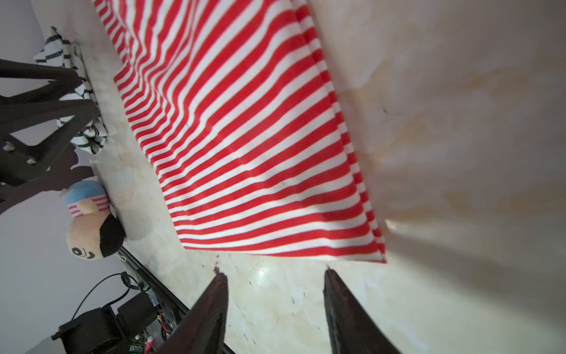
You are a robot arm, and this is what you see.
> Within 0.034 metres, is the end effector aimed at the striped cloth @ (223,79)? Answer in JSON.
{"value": false}
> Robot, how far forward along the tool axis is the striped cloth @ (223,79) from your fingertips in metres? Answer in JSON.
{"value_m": 0.060}
